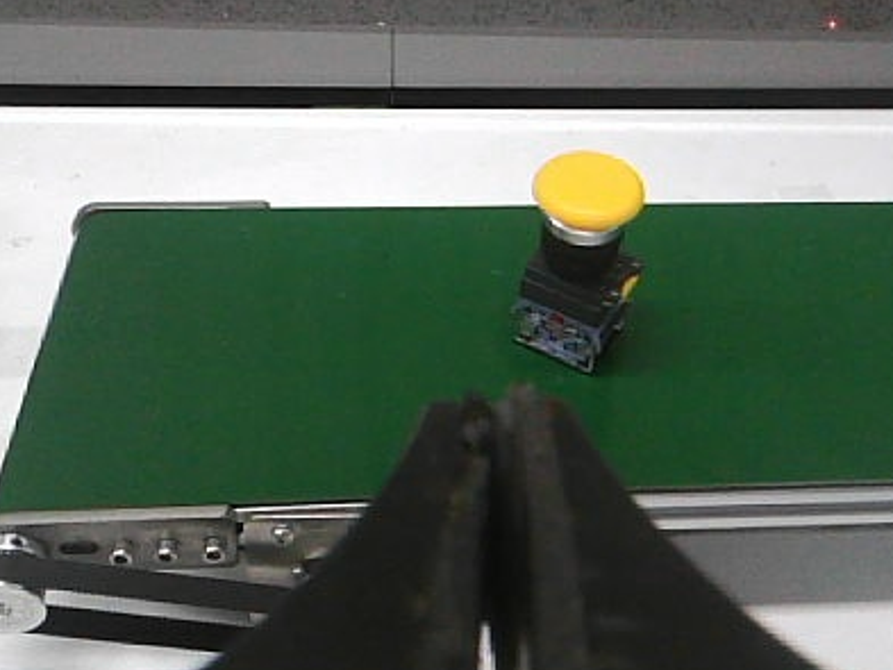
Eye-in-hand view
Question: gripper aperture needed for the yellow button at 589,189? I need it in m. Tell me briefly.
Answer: Side to side, the width of the yellow button at 589,189 is about 0.036m.

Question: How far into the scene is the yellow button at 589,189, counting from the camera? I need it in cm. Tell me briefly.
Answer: The depth of the yellow button at 589,189 is 38.0cm.

